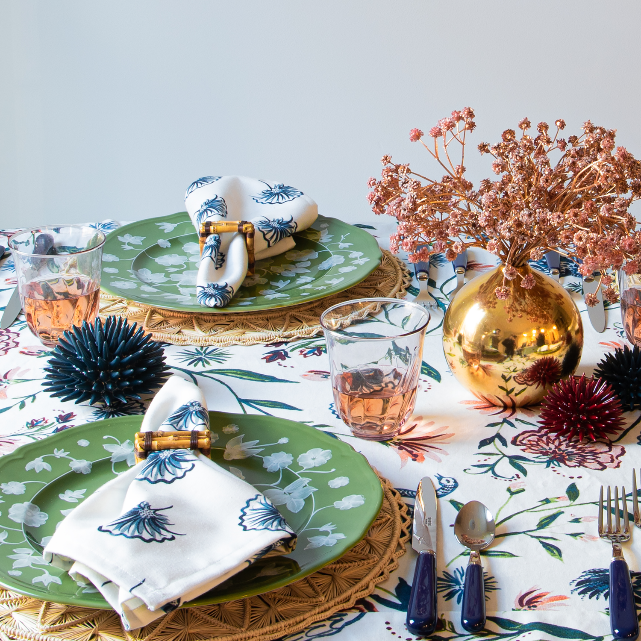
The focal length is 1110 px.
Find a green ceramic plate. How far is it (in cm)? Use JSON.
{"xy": [271, 284], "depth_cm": 134.2}
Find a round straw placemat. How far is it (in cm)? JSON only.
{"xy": [256, 321], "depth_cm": 126.4}
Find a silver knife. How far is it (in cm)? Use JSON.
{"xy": [424, 562], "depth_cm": 84.1}
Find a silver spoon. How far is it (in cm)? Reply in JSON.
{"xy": [475, 540], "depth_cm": 87.8}
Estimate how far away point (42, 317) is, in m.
1.188
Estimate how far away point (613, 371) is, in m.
1.066
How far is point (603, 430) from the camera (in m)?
1.015
